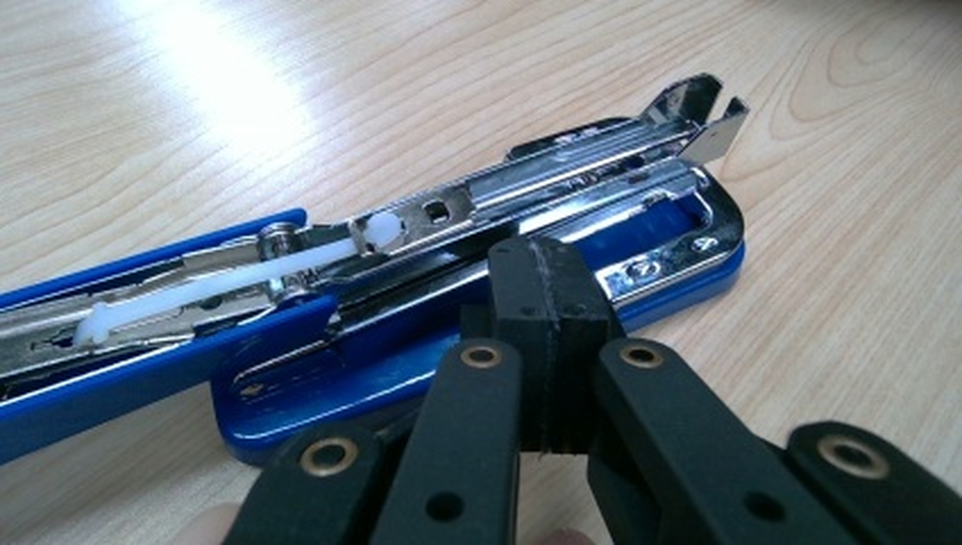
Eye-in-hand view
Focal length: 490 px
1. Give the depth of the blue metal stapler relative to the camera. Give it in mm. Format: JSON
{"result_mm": 88}
